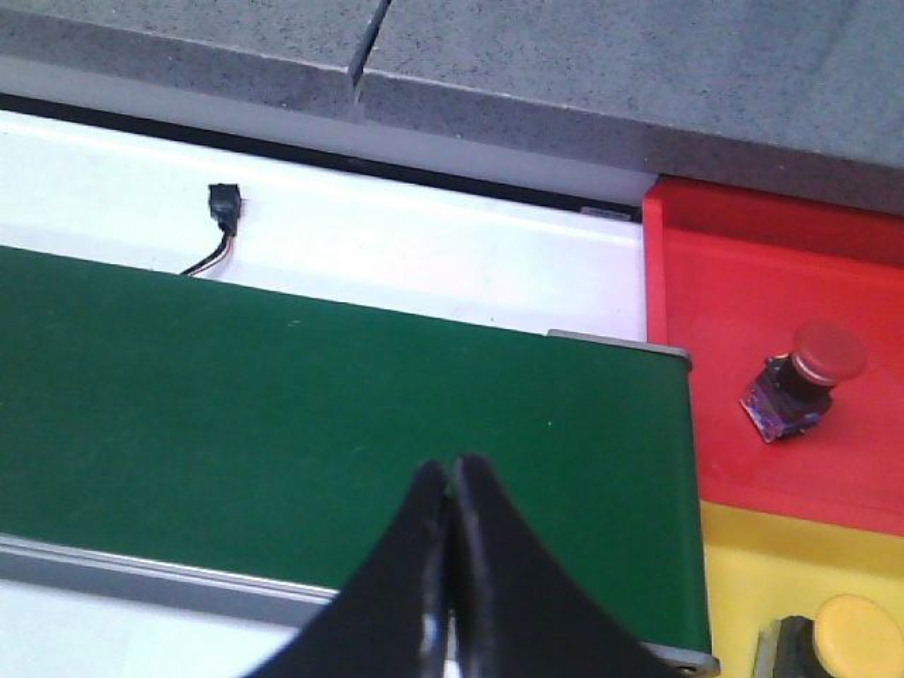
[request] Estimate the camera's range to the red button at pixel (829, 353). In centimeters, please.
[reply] 37cm
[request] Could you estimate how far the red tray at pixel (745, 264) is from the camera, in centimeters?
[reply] 51cm
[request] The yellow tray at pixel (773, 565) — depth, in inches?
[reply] 15in
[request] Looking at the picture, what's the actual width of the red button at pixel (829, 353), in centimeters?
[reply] 4cm
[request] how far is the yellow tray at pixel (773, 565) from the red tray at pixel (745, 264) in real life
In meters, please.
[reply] 0.23m
